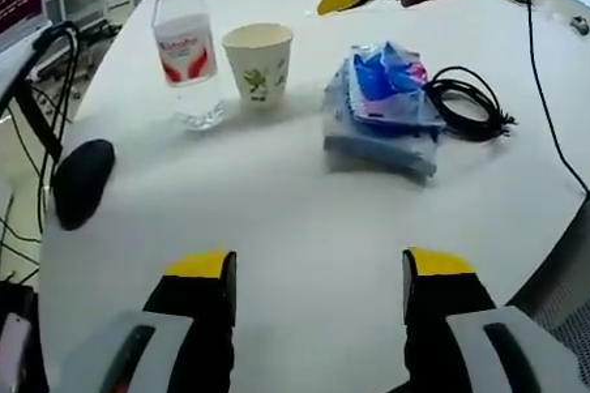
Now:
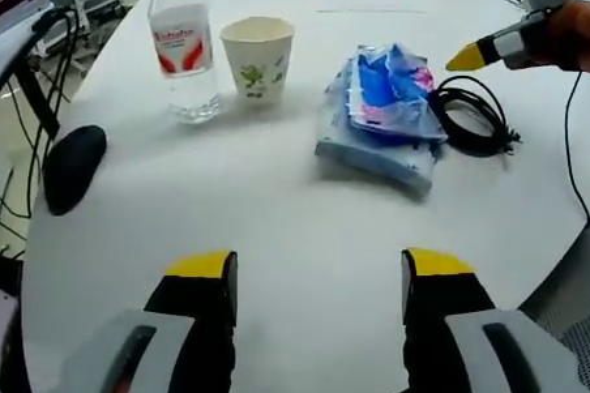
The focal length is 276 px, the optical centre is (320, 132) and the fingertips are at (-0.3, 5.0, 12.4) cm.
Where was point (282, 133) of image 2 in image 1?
[288, 132]
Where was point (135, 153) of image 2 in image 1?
[143, 163]
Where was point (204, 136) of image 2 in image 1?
[211, 142]
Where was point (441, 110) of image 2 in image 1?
[438, 99]
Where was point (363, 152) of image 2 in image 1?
[369, 142]
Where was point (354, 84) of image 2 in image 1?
[352, 81]
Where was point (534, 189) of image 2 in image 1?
[533, 170]
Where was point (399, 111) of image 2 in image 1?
[399, 102]
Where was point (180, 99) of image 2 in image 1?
[187, 107]
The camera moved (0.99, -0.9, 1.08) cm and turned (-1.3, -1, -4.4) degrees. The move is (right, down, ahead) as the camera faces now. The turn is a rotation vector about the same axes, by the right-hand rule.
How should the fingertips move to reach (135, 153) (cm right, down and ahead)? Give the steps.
Same point in image 1: (143, 163)
Lens distortion: too large to triangulate
Depth by eye ≈ 22.8 cm
Right of the camera ≈ -18.3 cm
Down from the camera ≈ 2.1 cm
From the fingertips = (right, down, depth) − fingertips = (-18.3, 2.1, 22.8) − (-0.3, 5.0, 12.4) = (-18.0, -2.9, 10.4) cm
Between the fingers? no
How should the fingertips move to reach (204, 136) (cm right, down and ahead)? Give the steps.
Same point in image 1: (211, 142)
Lens distortion: too large to triangulate
Depth by eye ≈ 25.4 cm
Right of the camera ≈ -11.4 cm
Down from the camera ≈ 0.4 cm
From the fingertips = (right, down, depth) − fingertips = (-11.4, 0.4, 25.4) − (-0.3, 5.0, 12.4) = (-11.1, -4.6, 13.0) cm
Between the fingers? no
